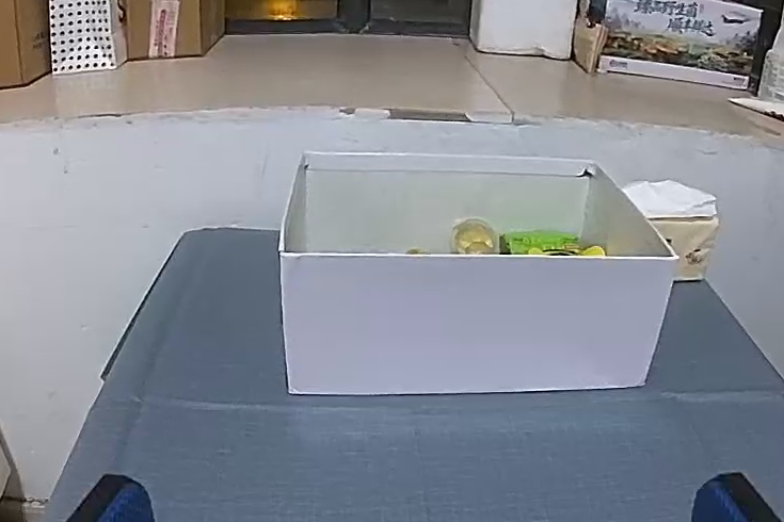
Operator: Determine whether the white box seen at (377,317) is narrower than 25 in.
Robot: yes
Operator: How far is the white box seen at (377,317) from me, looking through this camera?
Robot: approximately 17.9 in
